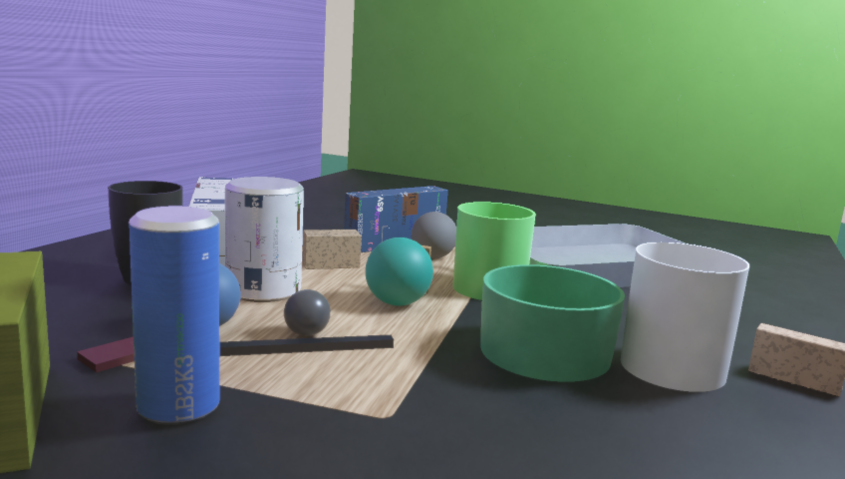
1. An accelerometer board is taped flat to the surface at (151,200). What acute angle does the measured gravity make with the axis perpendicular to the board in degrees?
90°
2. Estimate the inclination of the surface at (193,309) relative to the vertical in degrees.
0°
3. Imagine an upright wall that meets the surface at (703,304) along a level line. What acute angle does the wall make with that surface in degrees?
0°
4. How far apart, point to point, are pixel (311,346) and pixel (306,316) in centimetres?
2.6 cm
